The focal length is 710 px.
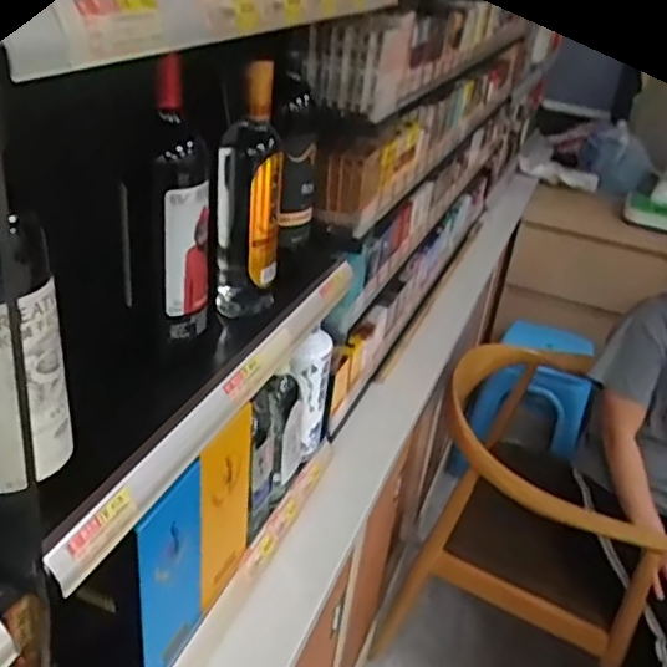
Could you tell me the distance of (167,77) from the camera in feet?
1.758

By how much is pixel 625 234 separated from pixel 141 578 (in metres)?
1.901

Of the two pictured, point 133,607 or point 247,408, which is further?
point 247,408

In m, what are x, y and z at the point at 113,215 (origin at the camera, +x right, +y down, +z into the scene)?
(-0.180, -0.096, 0.580)

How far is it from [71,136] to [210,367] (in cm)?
24.2

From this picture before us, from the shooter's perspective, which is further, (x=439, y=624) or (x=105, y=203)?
(x=439, y=624)

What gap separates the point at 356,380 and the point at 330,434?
0.122m

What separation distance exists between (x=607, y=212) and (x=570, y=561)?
115.1 cm

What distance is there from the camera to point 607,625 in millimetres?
1383

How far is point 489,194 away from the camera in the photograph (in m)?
1.931

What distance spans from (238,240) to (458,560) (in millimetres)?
991

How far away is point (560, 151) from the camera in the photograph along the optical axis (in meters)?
2.276

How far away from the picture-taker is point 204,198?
0.580 meters

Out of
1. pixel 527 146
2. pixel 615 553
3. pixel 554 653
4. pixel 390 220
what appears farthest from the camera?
pixel 527 146

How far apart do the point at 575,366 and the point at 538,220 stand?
2.242ft

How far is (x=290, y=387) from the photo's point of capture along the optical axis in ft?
2.889

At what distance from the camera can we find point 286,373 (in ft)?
2.817

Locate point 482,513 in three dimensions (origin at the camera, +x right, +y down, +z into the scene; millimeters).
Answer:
(287, 347, 1369)

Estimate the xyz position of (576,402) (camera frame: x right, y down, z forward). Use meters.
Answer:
(0.693, 0.197, 2.019)

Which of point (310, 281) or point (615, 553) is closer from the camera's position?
point (310, 281)

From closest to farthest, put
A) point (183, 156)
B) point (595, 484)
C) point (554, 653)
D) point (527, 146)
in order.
point (183, 156)
point (595, 484)
point (554, 653)
point (527, 146)

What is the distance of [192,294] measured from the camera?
615 mm

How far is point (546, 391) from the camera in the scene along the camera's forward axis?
206.5 centimetres
